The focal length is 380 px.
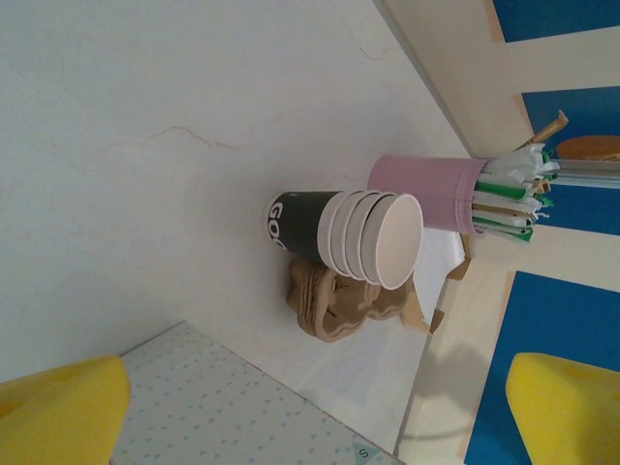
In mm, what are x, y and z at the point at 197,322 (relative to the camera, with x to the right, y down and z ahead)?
(-115, 92, 386)

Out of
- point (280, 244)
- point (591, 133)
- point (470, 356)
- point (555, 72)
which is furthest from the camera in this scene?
point (470, 356)

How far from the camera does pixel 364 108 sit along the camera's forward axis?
0.54 metres

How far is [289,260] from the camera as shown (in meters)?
0.47

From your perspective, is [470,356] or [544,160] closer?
[544,160]

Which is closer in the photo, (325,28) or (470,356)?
(325,28)

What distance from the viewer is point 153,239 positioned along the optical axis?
33.8 cm

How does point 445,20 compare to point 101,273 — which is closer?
point 101,273

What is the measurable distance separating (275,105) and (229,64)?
6.9 cm

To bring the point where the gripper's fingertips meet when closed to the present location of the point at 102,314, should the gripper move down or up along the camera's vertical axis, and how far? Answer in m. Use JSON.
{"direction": "down", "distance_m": 0.034}

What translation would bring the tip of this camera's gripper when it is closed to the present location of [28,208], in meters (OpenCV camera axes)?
(-0.201, -0.051, 0.172)

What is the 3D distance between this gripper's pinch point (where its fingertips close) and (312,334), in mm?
355

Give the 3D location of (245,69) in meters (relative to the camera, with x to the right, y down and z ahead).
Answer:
(-0.065, -0.163, 0.380)

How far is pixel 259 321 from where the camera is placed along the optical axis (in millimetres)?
451

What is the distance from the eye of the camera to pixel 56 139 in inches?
10.69

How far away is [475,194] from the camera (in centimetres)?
46.9

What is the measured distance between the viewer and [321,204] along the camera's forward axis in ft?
1.21

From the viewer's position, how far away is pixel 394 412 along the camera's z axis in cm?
77.7

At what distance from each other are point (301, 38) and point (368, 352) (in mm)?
495

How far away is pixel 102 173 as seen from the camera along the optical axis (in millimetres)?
298

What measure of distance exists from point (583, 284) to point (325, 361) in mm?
561

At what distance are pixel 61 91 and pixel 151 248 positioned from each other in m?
0.14

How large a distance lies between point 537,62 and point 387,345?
524mm

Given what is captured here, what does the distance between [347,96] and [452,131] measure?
0.35 meters

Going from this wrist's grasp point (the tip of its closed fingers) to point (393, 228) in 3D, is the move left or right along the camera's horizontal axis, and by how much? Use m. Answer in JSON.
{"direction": "right", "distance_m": 0.073}

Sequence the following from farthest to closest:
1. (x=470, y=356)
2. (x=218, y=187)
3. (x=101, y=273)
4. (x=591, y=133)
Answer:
(x=470, y=356)
(x=591, y=133)
(x=218, y=187)
(x=101, y=273)

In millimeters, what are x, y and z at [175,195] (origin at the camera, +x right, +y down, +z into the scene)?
(-123, -34, 347)
